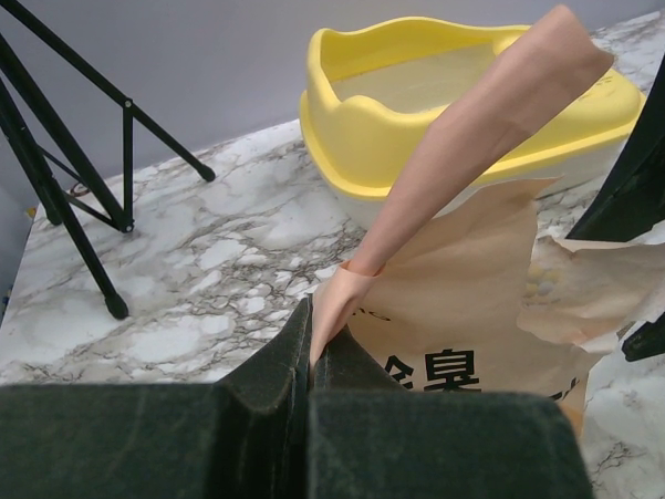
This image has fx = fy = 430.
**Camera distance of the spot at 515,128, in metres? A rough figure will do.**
About 0.08 m.

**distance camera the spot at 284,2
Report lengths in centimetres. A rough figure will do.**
60 cm.

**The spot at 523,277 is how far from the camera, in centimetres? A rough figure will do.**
About 14 cm.

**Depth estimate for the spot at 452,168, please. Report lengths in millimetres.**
Maybe 89 mm.

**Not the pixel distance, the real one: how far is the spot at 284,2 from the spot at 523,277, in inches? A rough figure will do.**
Roughly 23 in in a straight line.

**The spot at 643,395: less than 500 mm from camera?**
yes

